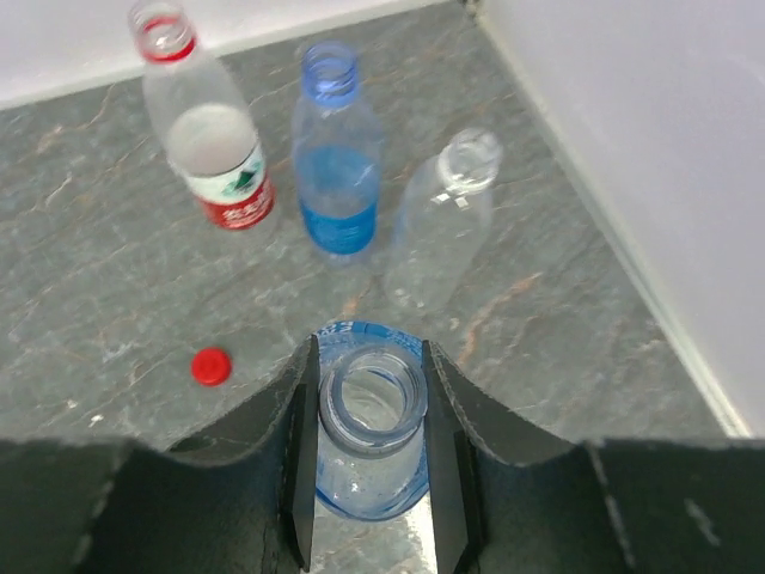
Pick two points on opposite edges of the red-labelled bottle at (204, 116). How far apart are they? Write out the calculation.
Physical span ≈ 6.1 cm
Edge pixels: (159, 137), (243, 100)
Apparent span = √((243 - 159)² + (137 - 100)²) = 92 px
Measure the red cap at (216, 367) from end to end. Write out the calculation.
Physical span ≈ 3.3 cm
Edge pixels: (191, 367), (231, 367)
Apparent span = 231 - 191 = 40 px
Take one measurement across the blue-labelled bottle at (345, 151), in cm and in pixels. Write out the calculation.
Physical span ≈ 5.9 cm
Edge pixels: (293, 153), (380, 151)
Apparent span = √((380 - 293)² + (153 - 151)²) = 87 px
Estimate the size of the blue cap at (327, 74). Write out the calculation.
Physical span ≈ 3.0 cm
Edge pixels: (303, 74), (356, 74)
Apparent span = 356 - 303 = 53 px
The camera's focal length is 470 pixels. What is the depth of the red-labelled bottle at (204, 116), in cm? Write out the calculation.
Distance from the camera = focal length × physical span / apparent span = 470 × 6.1 / 92 = 31.2 cm
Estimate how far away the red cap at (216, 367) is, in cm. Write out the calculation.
Distance from the camera = focal length × physical span / apparent span = 470 × 3.3 / 40 = 38.8 cm
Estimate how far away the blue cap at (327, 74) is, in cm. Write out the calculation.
Distance from the camera = focal length × physical span / apparent span = 470 × 3.0 / 53 = 26.6 cm
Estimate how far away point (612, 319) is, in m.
0.440
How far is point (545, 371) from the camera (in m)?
0.418
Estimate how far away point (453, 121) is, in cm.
51.3
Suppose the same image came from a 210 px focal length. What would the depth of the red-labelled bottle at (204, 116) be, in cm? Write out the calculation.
Distance from the camera = focal length × physical span / apparent span = 210 × 6.1 / 92 = 13.9 cm
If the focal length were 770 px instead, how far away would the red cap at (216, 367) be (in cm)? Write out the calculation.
Distance from the camera = focal length × physical span / apparent span = 770 × 3.3 / 40 = 63.5 cm
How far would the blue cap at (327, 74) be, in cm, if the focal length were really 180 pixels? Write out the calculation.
Distance from the camera = focal length × physical span / apparent span = 180 × 3.0 / 53 = 10.2 cm
